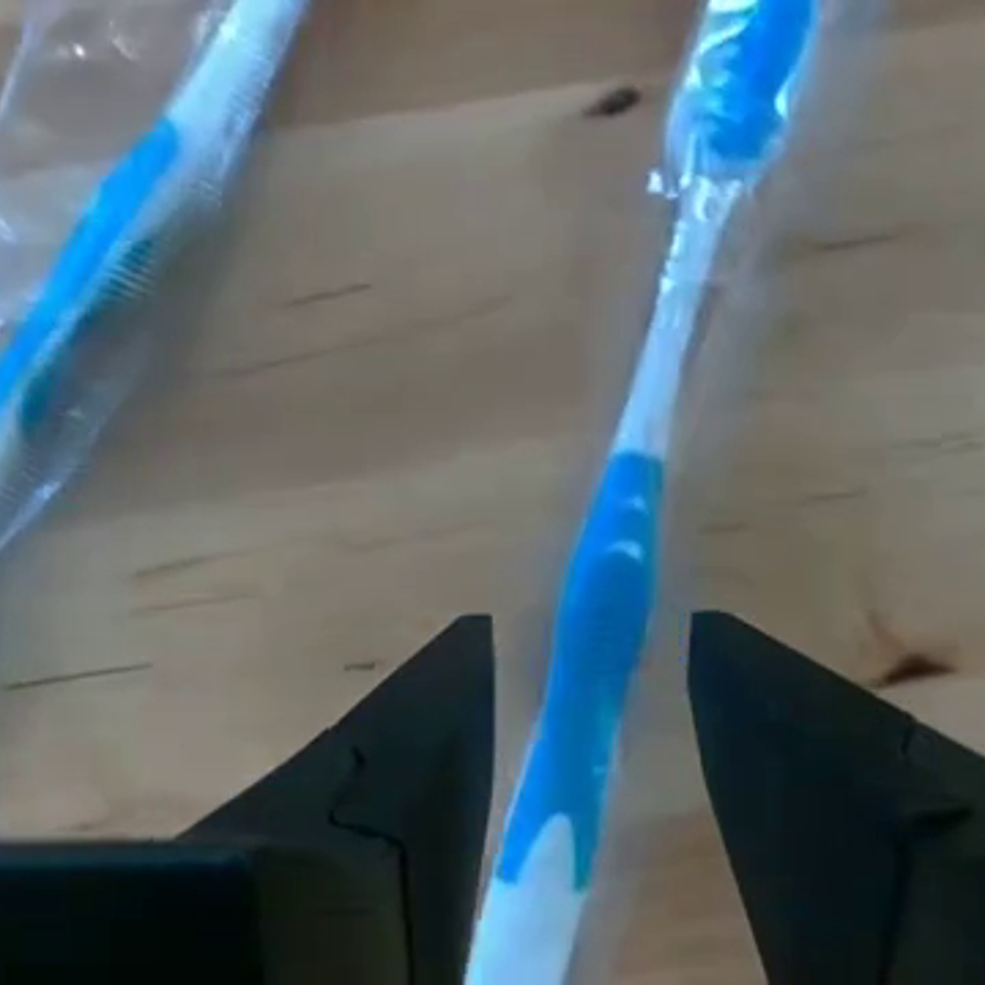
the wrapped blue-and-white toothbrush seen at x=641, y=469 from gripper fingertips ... 2.8 centimetres
